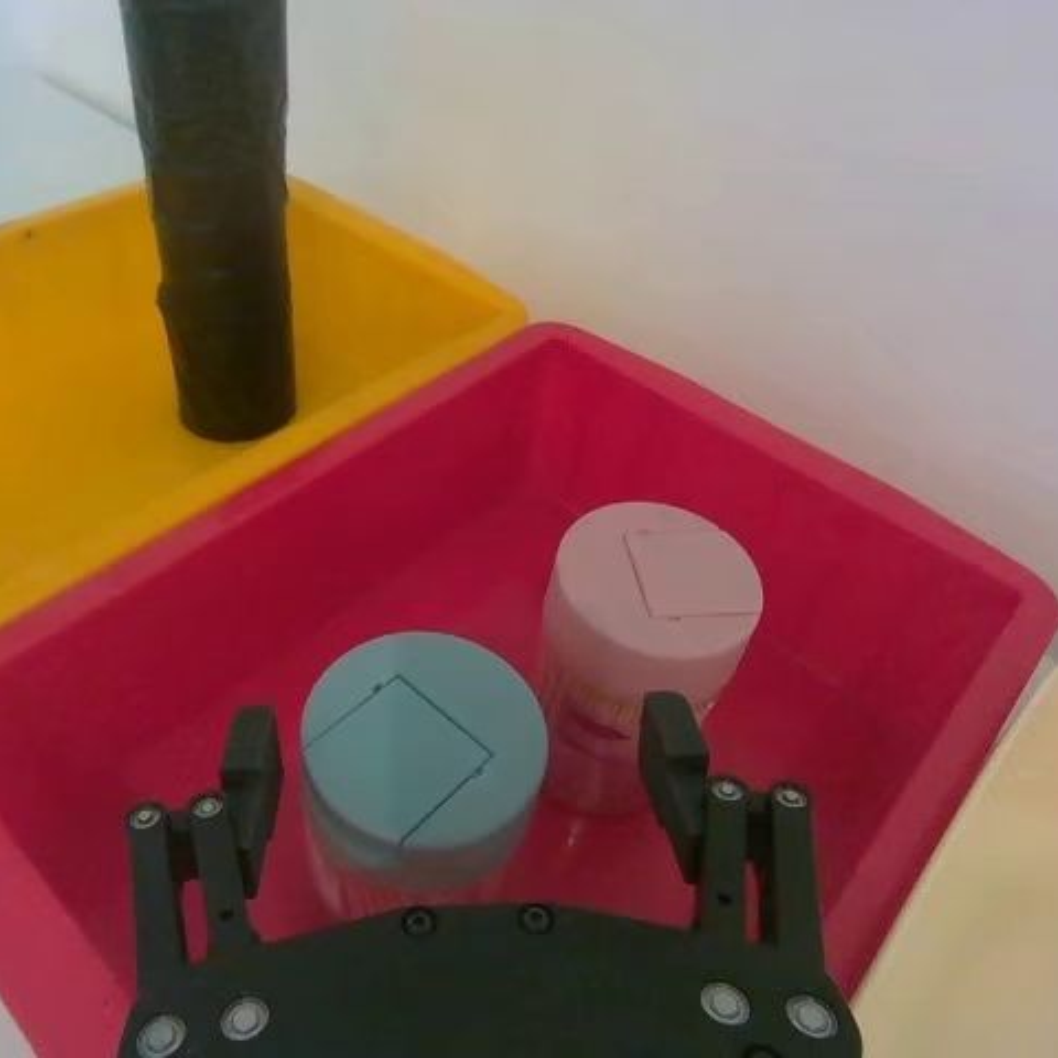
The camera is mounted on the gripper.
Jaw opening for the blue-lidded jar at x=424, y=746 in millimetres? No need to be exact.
47 mm.
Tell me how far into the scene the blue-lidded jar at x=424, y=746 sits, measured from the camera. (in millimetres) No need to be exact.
171 mm.
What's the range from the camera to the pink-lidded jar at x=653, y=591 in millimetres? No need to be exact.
204 mm.
